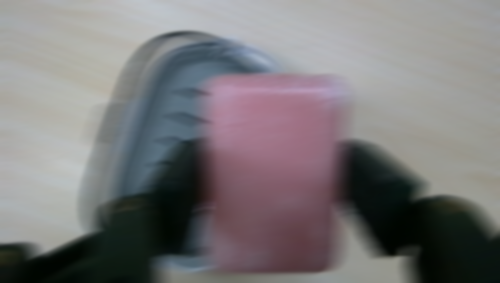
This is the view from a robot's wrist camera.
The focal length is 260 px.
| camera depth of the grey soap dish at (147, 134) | 16.1cm |
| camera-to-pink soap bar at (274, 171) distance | 8.0cm |
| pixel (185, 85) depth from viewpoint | 16.1cm |
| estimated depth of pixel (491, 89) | 19.3cm |
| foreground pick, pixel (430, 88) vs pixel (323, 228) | pixel (323, 228) |
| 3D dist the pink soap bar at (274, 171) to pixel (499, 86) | 21.9cm |
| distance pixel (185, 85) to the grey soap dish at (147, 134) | 4.0cm |
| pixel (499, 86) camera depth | 19.3cm |
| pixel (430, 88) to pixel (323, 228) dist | 17.3cm |
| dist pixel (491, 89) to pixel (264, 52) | 17.4cm |
